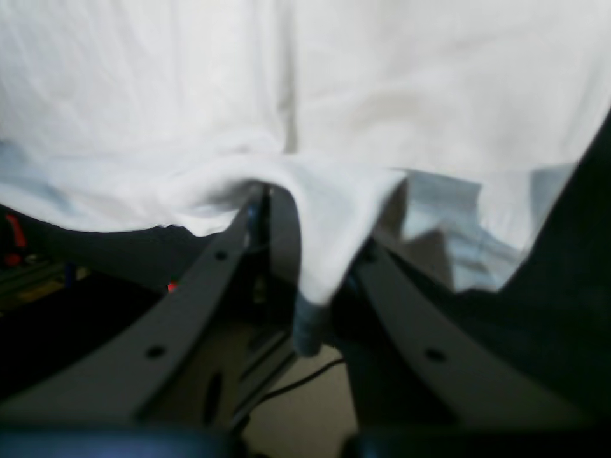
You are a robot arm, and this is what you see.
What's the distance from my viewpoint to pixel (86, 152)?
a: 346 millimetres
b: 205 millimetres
a

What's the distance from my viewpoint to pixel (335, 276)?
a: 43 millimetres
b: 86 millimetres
b

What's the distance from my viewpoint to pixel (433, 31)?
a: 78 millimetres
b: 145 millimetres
b

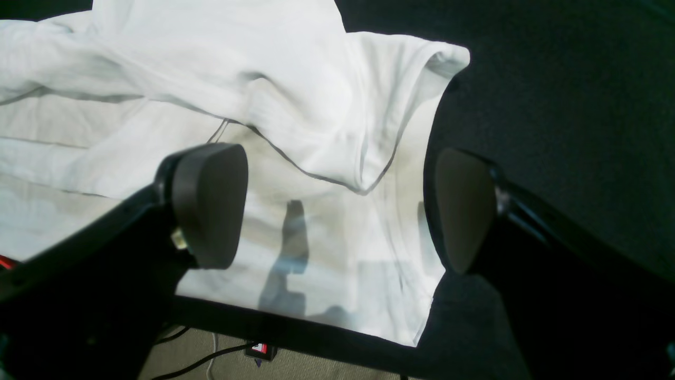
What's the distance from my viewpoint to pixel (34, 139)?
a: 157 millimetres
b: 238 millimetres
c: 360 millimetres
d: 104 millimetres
b

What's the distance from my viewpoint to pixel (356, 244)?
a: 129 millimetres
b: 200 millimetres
b

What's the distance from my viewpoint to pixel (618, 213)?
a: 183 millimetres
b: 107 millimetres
a

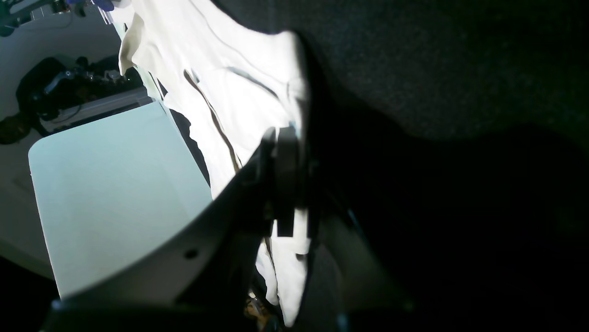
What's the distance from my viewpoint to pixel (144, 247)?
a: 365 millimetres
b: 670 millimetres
b

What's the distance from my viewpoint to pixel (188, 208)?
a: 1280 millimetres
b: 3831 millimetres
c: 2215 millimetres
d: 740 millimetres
d

